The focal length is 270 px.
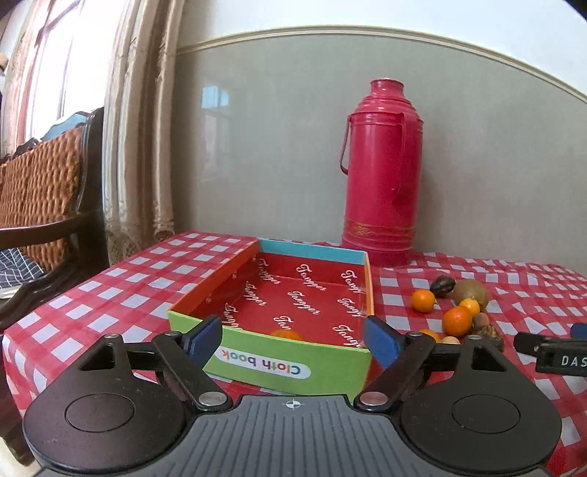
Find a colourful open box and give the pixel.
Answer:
(264, 361)

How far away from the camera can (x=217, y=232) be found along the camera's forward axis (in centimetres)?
72.0

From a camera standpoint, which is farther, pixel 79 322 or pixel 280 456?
pixel 79 322

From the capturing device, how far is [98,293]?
327mm

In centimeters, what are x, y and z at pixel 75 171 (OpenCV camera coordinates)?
(-65.4, -24.5, 59.8)

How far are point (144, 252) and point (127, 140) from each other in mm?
296

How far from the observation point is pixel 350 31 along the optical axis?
49.9cm

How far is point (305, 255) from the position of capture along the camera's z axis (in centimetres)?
41.3

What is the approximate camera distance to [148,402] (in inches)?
2.11

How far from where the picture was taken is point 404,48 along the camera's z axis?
48.4 centimetres

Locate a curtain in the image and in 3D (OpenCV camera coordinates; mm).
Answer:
[143, 147], at (-387, -274, 593)

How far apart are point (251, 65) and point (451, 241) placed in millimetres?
668

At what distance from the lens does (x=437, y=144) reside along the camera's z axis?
1.765ft

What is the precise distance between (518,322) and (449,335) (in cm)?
14.2

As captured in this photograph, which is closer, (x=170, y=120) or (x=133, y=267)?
(x=133, y=267)

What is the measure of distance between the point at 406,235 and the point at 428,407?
0.470 metres

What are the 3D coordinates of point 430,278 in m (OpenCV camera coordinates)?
(0.240, 0.044, 0.438)

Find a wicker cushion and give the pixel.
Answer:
[40,191]

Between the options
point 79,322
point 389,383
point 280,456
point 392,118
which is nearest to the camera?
point 280,456

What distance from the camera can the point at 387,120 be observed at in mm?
412
